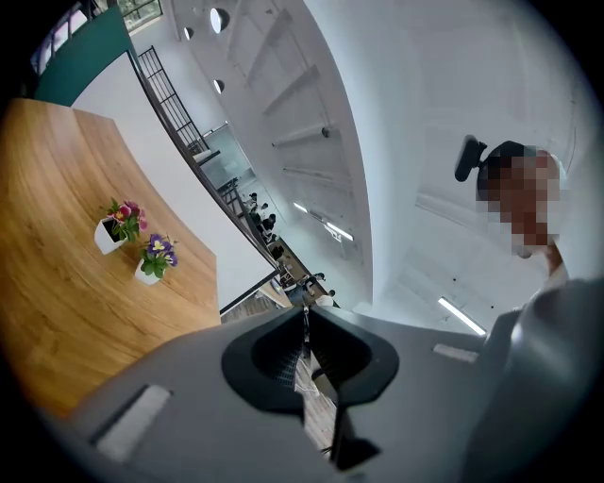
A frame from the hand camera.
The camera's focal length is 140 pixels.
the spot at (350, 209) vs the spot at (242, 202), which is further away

spot at (350, 209)

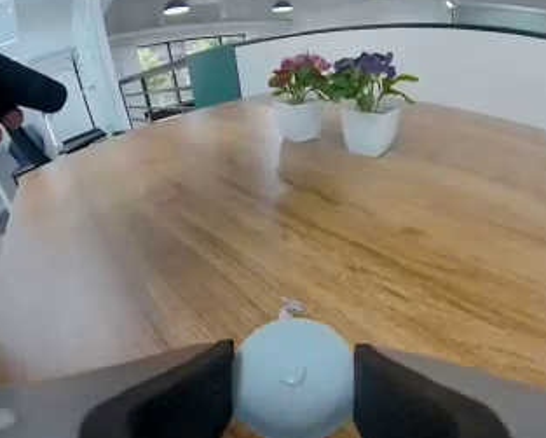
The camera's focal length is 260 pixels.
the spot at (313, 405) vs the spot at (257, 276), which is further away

spot at (257, 276)

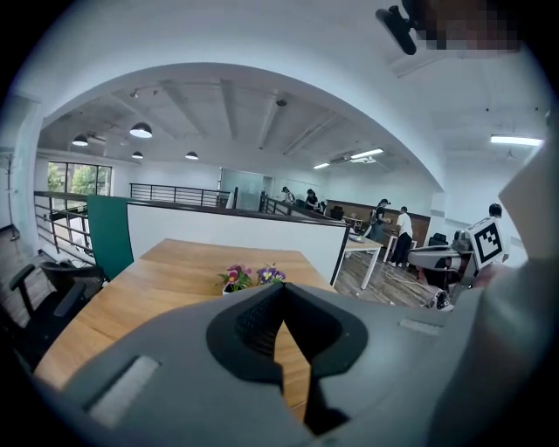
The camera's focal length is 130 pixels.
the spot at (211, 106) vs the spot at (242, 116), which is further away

spot at (242, 116)

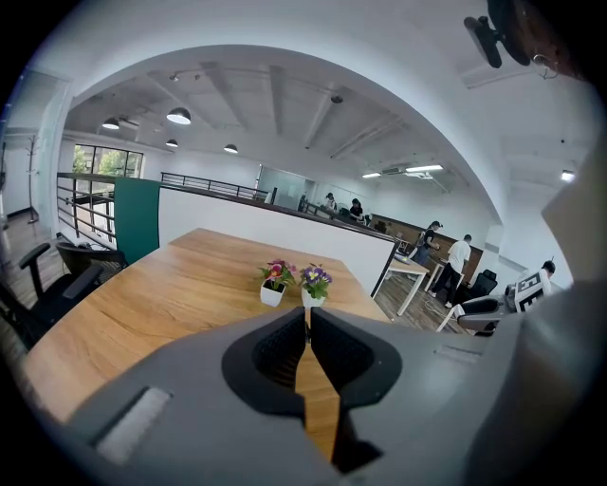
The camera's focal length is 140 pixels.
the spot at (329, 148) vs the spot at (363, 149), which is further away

spot at (329, 148)

